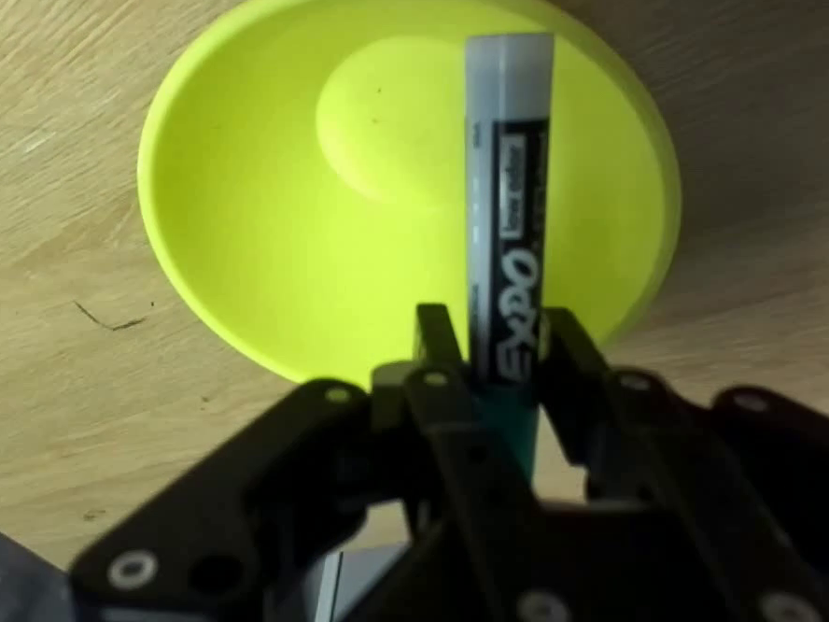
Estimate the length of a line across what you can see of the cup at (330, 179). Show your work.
Physical size ≈ 16.7 cm
Edge pixels: (141, 209), (665, 126)
Size in pixels = √((665 − 141)² + (209 − 126)²) = 531 px
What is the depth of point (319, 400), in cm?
11.8
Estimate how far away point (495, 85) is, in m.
0.13
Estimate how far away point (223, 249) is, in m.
0.27
